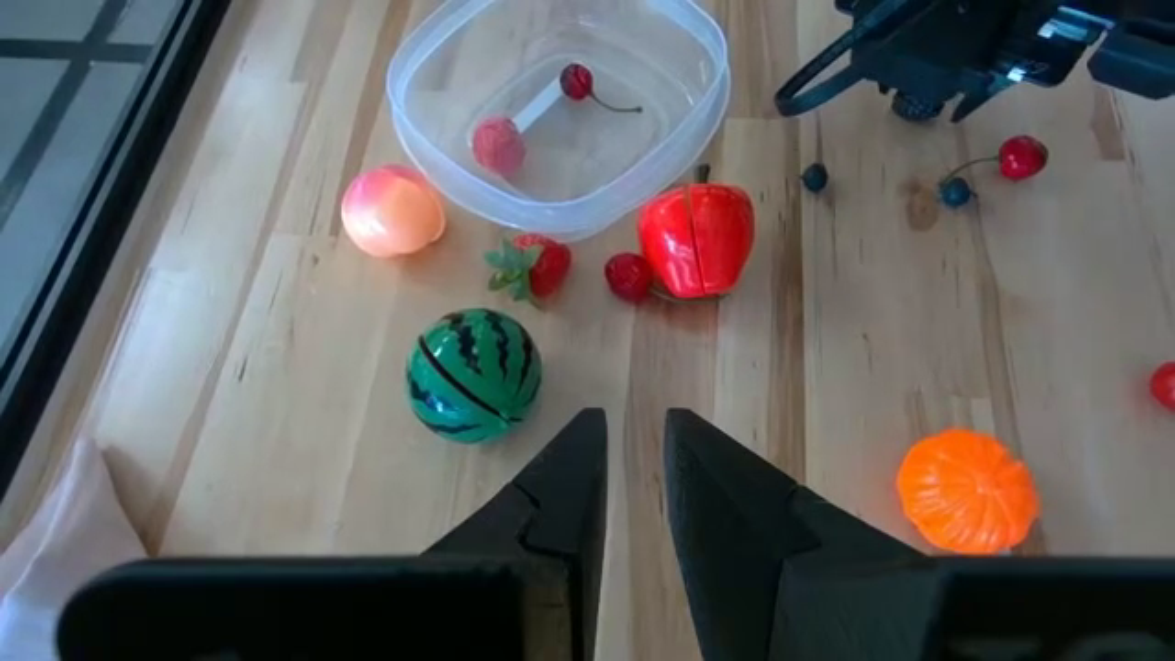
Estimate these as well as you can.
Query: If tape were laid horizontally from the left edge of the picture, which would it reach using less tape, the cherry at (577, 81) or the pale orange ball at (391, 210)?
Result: The pale orange ball
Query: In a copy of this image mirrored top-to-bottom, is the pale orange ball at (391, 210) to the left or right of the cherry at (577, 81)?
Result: Left
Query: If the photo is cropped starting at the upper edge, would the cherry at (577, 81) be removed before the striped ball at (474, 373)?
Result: Yes
